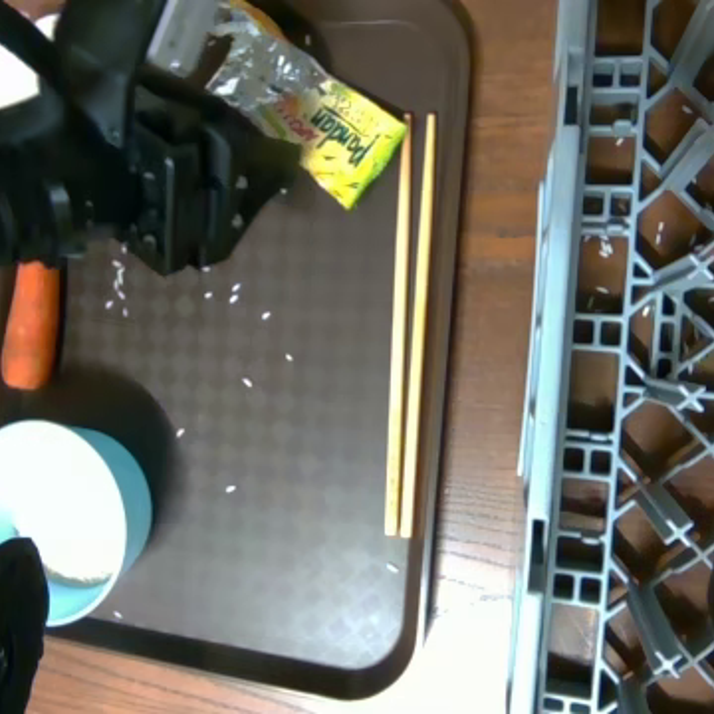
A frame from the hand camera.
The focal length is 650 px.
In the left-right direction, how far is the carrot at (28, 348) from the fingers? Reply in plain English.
My estimate is 22.4 centimetres left.
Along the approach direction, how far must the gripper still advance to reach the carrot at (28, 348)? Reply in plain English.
29.4 centimetres from the fingertips.
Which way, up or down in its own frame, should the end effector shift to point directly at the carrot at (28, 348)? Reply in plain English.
Move down.
